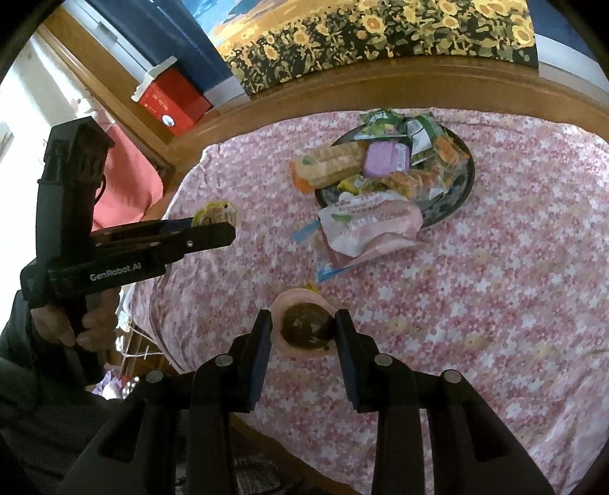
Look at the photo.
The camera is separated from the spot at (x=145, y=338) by 988 mm.
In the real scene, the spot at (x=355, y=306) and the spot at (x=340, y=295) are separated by 17 mm, point to point.
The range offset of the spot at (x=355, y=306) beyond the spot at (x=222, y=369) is 113 mm.
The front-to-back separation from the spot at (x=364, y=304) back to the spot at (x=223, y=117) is 219 mm.
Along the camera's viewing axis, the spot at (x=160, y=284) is 321 mm out.
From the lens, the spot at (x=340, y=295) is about 196 mm away.
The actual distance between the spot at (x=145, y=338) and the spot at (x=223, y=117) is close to 1169 mm.
